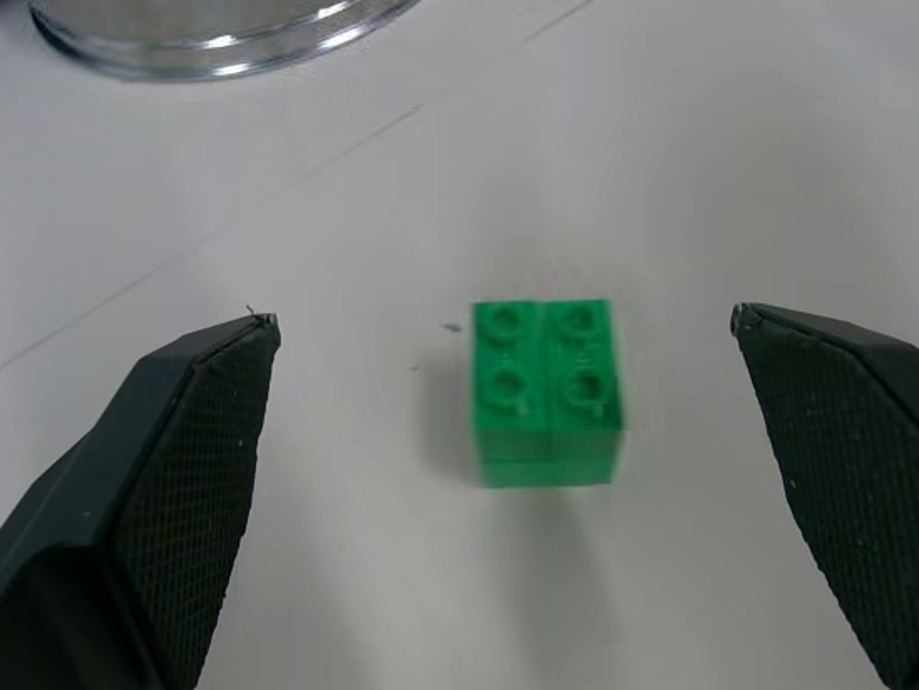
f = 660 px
width of the green cube in scene	0.031 m
depth at the green cube	0.139 m
